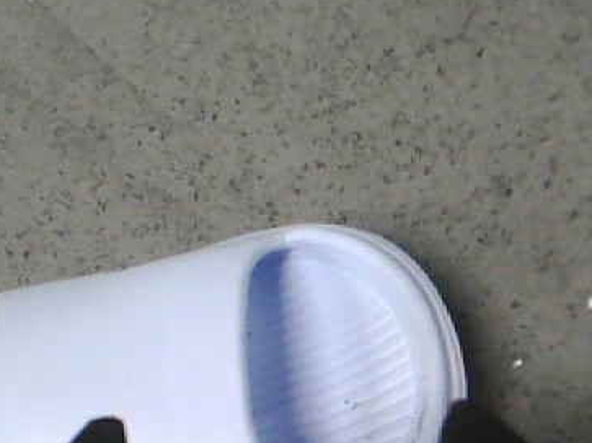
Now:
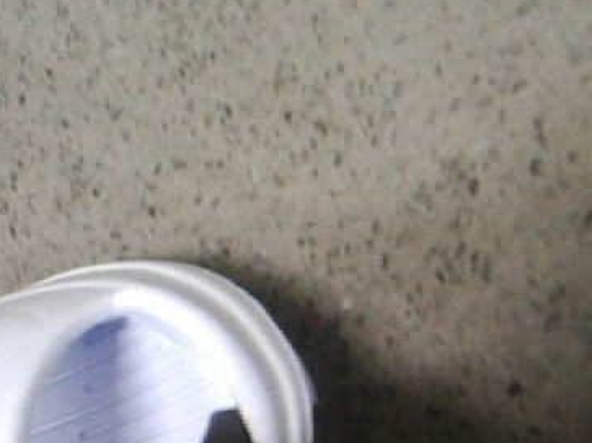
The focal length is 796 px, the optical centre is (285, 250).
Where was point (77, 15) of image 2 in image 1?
[263, 68]
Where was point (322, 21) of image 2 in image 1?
[429, 91]
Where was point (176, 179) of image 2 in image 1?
[317, 174]
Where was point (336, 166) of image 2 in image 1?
[425, 174]
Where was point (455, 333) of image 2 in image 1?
[484, 272]
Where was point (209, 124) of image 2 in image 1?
[344, 143]
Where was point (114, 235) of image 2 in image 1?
[268, 204]
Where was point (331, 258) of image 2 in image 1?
[413, 226]
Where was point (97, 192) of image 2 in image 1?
[260, 177]
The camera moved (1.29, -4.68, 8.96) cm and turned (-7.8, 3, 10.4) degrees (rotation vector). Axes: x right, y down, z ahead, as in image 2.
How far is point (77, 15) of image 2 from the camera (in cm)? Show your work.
Match in image 1: (263, 68)
Lens distortion: small
Corrected for the turn = (263, 68) rotated by (7.8, -3, -10.4) degrees = (175, -40)
Parallax in x = 175 - 77 = 98 px
Pixels from centre = 175 - 285 = -110 px
Depth = (focal length * move right - pixels from centre * move ahead) / parallax = (796 * 1.29 - (-110) * 8.96) / 98 = (1026.84 - (-985.6)) / 98 = 2012.44 / 98 = 20.5 cm
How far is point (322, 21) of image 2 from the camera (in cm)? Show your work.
Match in image 1: (429, 91)
Lens distortion: small
Corrected for the turn = (429, 91) rotated by (7.8, -3, -10.4) degrees = (349, -44)
Parallax in y = -44 - 21 = -65 px
Pixels from centre = -44 - 250 = -294 px
Depth = (focal length * move down - pixels from centre * move ahead) / parallax = (796 * (-4.68) - (-294) * 8.96) / (-65) = (-3725.28 - (-2634.24)) / (-65) = -1091.04 / (-65) = 16.8 cm
